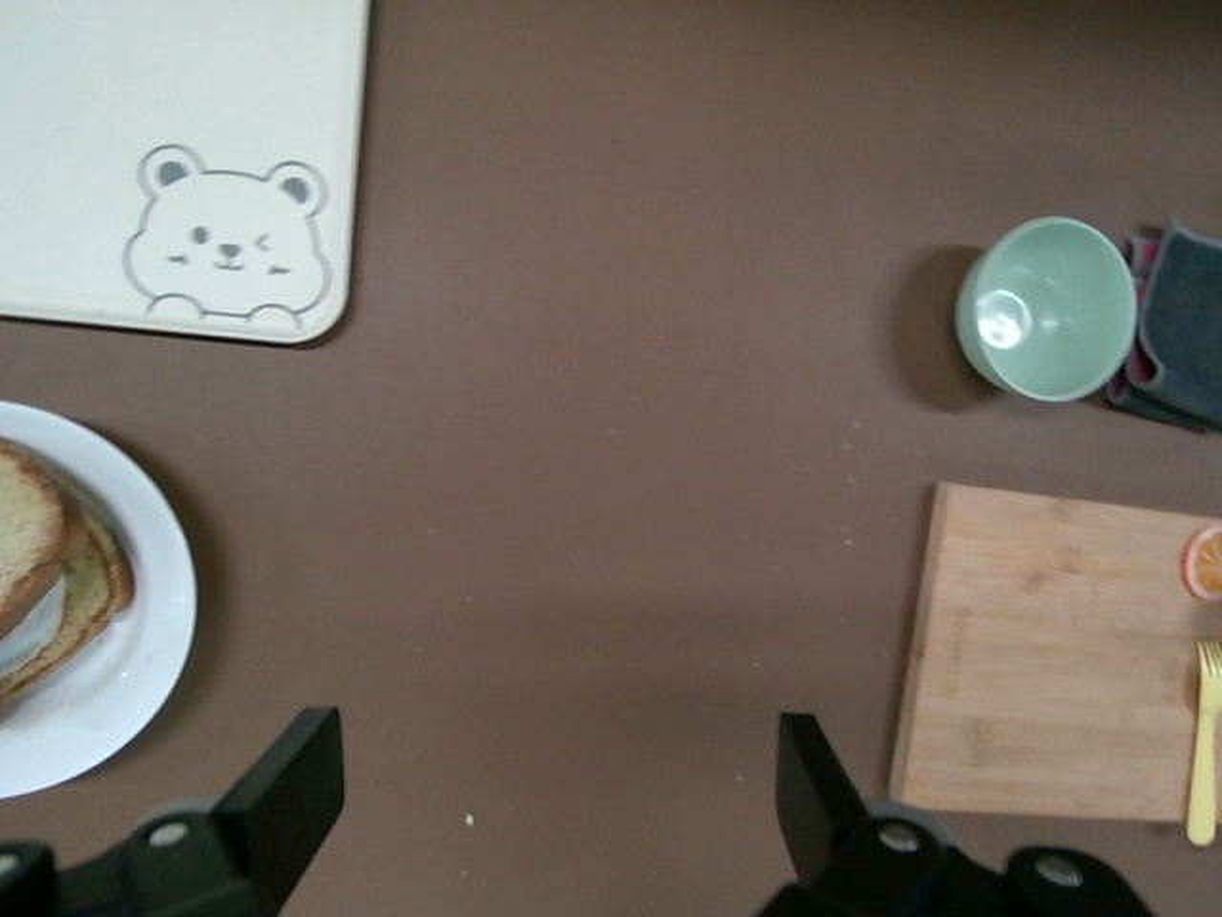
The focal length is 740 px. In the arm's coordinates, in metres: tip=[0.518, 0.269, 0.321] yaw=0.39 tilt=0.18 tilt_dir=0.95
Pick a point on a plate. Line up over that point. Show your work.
Plate: pixel (96, 705)
Where the gripper would land: (519, 542)
Error right in the picture ~ -0.254 m
Error up in the picture ~ -0.087 m
Picture right, in the arm's axes = (cos(yaw), sin(yaw)) = (cos(0.39), sin(0.39)) = (0.925, 0.380)
Picture up, in the arm's axes = (-sin(yaw), cos(yaw)) = (-0.380, 0.925)
Move = error right * picture right + error up * picture up = -0.254 * (0.925, 0.380) + (-0.087) * (-0.380, 0.925) = (-0.202, -0.177) m
New position = tip + move = (0.518, 0.269) + (-0.202, -0.177) = (0.316, 0.092) m
Distance to move = sqrt((-0.202)**2 + (-0.177)**2) = 0.269 m
Lined up before the move (within 0.02 m)? 0.269 >= 0.02, so no
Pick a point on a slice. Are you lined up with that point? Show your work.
Slice: pixel (100, 581)
Where the gripper would land: (519, 542)
Error right in the picture ~ -0.247 m
Error up in the picture ~ -0.011 m
Picture right, in the arm's axes = (cos(yaw), sin(yaw)) = (cos(0.39), sin(0.39)) = (0.925, 0.380)
Picture up, in the arm's axes = (-sin(yaw), cos(yaw)) = (-0.380, 0.925)
Move = error right * picture right + error up * picture up = -0.247 * (0.925, 0.380) + (-0.011) * (-0.380, 0.925) = (-0.224, -0.104) m
New position = tip + move = (0.518, 0.269) + (-0.224, -0.104) = (0.294, 0.165) m
Distance to move = sqrt((-0.224)**2 + (-0.104)**2) = 0.247 m
Lined up (within 0.02 m)? 0.247 >= 0.02, so no
